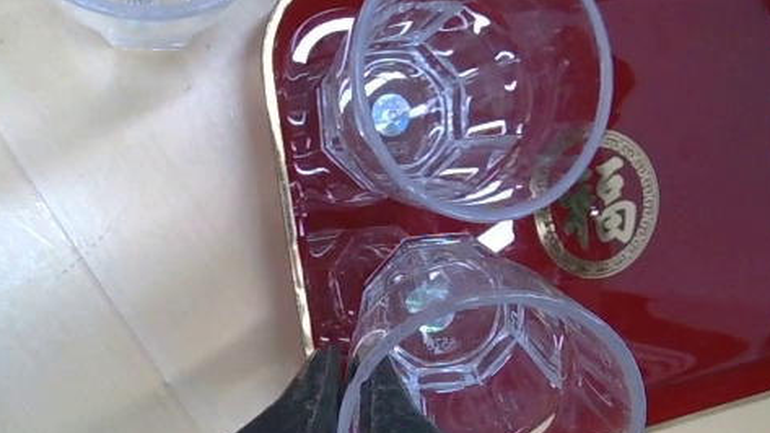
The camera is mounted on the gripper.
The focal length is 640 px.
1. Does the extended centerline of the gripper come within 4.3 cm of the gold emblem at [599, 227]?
Nope.
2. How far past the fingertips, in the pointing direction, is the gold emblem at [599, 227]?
87 mm.
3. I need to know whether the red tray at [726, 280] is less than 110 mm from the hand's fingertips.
Nope.
